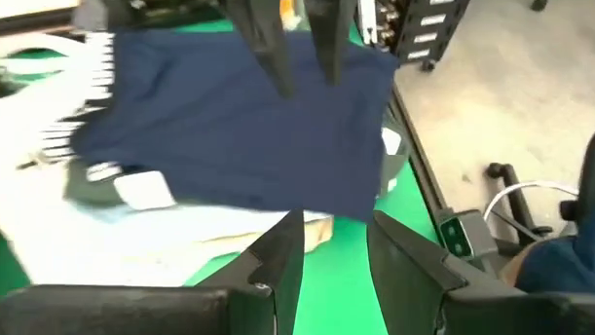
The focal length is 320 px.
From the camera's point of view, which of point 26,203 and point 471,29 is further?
point 471,29

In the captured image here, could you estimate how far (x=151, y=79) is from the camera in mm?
334

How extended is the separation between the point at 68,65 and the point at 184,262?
0.363 m

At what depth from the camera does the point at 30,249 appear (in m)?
0.354

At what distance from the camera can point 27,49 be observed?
1.631ft

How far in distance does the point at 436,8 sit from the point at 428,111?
0.862 meters

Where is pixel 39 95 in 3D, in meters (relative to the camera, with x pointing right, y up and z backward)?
(-0.327, 0.091, -0.396)

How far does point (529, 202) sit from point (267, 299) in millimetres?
1377

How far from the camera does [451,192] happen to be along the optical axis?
121.1cm

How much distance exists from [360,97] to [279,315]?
277mm

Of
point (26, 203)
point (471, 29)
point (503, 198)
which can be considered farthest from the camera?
point (471, 29)

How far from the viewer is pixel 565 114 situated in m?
1.338

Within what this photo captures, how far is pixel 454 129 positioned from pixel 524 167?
0.989 ft

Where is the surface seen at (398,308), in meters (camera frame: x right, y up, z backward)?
(0.025, -0.035, -0.077)

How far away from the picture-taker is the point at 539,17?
1578 millimetres

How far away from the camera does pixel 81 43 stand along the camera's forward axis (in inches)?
19.22

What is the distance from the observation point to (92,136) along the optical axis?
0.301 metres

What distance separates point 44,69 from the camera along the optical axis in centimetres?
47.0

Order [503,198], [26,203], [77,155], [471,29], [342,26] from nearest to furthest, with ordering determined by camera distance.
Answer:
[342,26], [77,155], [26,203], [503,198], [471,29]

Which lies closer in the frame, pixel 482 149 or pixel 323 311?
pixel 323 311

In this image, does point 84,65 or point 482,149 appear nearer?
point 84,65

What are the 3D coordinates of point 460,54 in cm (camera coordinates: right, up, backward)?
(77.0, 53.7, -148.4)

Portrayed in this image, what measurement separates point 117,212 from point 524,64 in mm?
1760
